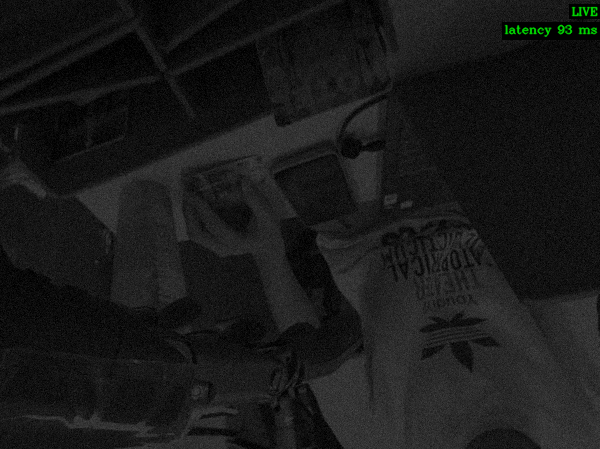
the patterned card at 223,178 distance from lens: 48.6 centimetres
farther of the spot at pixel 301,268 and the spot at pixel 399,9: the spot at pixel 301,268
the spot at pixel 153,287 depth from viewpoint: 39.7 centimetres
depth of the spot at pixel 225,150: 45.4 centimetres
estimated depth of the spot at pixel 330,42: 20.2 centimetres
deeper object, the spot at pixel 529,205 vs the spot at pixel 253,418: the spot at pixel 253,418
